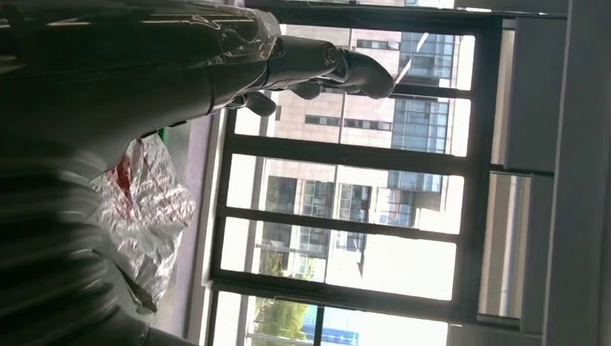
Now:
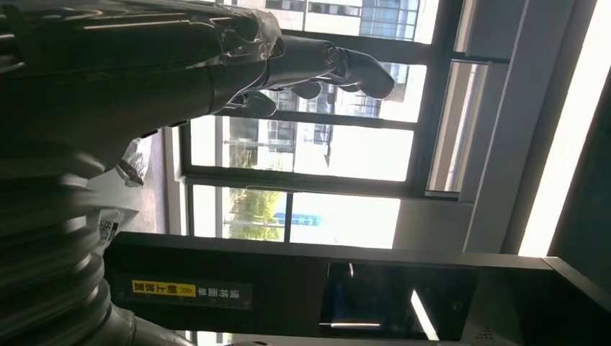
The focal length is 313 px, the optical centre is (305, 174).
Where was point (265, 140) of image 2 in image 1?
[297, 245]
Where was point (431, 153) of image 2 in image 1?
[479, 268]
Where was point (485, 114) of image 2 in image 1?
[535, 228]
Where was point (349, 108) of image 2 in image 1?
[382, 216]
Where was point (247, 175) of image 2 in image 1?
[276, 284]
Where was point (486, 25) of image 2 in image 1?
[521, 139]
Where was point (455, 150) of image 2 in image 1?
[506, 266]
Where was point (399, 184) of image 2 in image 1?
[445, 304]
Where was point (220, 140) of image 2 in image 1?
[252, 244]
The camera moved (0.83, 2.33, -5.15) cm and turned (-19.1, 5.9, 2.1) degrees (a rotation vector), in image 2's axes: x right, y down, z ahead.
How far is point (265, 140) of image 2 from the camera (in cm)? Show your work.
In image 1: (297, 245)
Lens distortion: small
Corrected for the turn = (297, 245) rotated by (19.1, -5.9, -2.1) degrees = (265, 140)
Shift in x = 265 - 265 = 0 px, too small to triangulate
Depth by eye ≈ 264.0 cm
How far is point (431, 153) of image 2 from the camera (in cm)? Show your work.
In image 1: (479, 268)
Lens distortion: small
Corrected for the turn = (479, 268) rotated by (19.1, -5.9, -2.1) degrees = (434, 154)
Shift in x = 434 - 431 = 3 px, too small to triangulate
Depth by eye ≈ 250.8 cm
